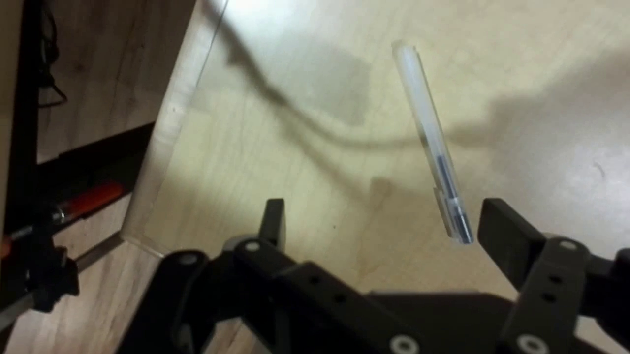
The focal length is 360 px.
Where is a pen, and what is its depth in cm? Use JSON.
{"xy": [434, 142], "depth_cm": 23.9}
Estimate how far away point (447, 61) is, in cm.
22.7
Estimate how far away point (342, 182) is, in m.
0.265
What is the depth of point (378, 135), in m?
0.249
